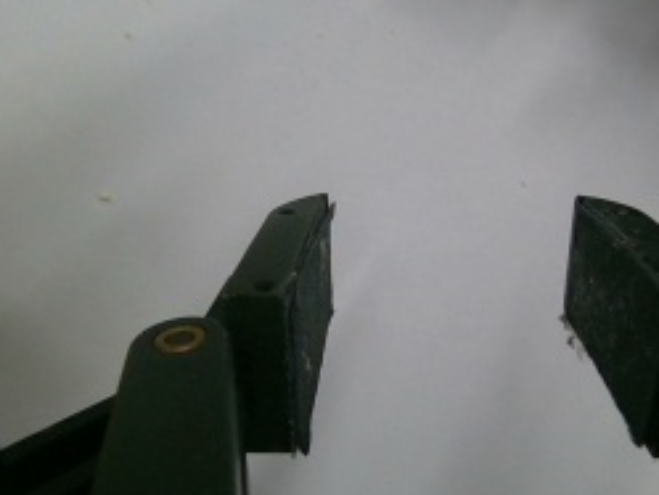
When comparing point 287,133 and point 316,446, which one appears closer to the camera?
point 316,446

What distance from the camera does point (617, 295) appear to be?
0.082m

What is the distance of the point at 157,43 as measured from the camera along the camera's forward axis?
0.191m

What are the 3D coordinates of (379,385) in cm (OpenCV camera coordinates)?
(1.4, 3.9, 16.2)

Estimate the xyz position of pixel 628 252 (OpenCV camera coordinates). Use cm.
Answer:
(4.4, 0.1, 8.0)

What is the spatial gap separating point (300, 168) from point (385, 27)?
0.247 ft

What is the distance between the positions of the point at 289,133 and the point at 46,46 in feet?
0.250

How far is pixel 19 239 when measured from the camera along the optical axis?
0.513 ft

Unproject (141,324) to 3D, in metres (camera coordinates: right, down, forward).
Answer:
(-0.048, 0.020, 0.154)

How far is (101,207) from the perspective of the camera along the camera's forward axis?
0.165 meters

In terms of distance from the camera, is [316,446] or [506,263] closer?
[316,446]

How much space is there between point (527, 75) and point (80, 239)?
176 millimetres

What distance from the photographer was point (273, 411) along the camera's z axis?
3.14 inches

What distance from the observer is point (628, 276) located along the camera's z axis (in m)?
0.079

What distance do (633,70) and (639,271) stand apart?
8.36 inches

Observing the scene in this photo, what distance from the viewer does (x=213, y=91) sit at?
0.189 m

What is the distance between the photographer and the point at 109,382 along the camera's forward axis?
0.147 meters

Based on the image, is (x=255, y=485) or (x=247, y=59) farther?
(x=247, y=59)

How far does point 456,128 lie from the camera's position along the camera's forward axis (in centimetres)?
20.7

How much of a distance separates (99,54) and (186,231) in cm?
6.6

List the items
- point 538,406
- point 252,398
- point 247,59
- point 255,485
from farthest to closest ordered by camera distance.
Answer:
1. point 247,59
2. point 538,406
3. point 255,485
4. point 252,398

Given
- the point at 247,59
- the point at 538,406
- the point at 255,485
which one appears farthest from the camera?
the point at 247,59

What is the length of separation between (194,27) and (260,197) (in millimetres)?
67
